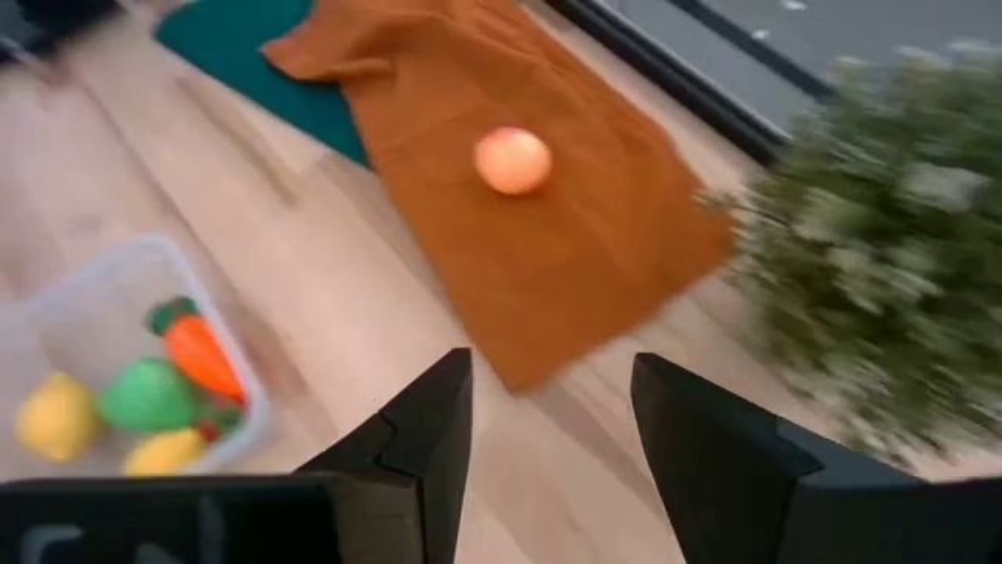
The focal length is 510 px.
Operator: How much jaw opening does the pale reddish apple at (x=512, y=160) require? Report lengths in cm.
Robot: That'd be about 6.2 centimeters.
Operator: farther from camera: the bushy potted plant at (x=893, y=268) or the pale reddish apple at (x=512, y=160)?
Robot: I'd go with the pale reddish apple.
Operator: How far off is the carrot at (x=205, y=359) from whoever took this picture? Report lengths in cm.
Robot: 34.3 centimeters, roughly.
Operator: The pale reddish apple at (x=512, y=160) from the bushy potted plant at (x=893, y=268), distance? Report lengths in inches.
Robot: Somewhere around 9.8 inches.
